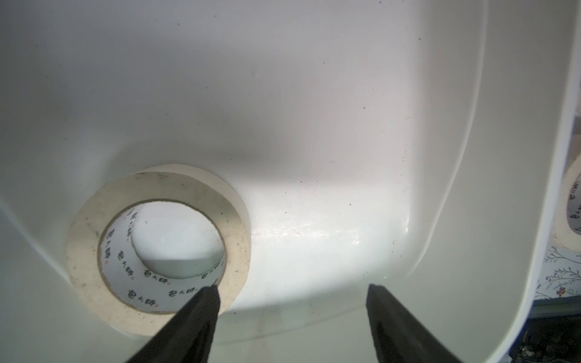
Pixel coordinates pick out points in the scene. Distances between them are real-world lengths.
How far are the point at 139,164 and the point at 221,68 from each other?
0.093 m

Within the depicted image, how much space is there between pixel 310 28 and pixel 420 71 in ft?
0.324

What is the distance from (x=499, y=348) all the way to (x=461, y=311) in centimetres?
2.6

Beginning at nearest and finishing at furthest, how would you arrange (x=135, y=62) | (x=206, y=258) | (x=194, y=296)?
(x=194, y=296) < (x=135, y=62) < (x=206, y=258)

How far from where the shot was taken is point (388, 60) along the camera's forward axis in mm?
169

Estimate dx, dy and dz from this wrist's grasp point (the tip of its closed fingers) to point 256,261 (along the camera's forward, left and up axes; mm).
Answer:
(91, 31, -18)

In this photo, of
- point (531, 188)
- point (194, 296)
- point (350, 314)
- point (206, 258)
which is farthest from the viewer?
point (350, 314)

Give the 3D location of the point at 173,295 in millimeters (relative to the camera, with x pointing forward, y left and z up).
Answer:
(165, 95, -86)

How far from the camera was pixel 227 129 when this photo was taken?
0.162m

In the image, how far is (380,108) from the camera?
175 millimetres

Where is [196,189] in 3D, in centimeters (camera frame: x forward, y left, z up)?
(13.6, 6.2, -0.5)

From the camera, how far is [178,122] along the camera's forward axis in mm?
156

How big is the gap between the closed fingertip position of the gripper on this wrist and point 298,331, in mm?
143

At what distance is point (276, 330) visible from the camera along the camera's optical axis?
205 millimetres

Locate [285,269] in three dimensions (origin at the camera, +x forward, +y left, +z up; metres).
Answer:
(0.192, 0.005, -0.078)

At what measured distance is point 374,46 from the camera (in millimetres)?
165

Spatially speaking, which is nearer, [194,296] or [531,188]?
[194,296]

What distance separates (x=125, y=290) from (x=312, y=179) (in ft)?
0.532

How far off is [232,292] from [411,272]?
0.168 meters

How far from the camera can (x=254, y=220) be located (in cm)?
17.9

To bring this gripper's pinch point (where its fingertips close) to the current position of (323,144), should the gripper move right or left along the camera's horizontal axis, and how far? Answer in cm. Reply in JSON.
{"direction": "right", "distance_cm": 2.9}

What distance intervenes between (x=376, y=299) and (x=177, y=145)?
162mm

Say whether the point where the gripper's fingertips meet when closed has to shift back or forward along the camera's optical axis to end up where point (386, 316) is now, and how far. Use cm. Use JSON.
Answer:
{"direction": "back", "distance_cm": 1.8}

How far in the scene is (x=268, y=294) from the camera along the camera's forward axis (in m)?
0.196

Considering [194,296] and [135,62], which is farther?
[135,62]

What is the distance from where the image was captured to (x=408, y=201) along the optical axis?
19.5 cm

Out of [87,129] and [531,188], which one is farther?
[87,129]
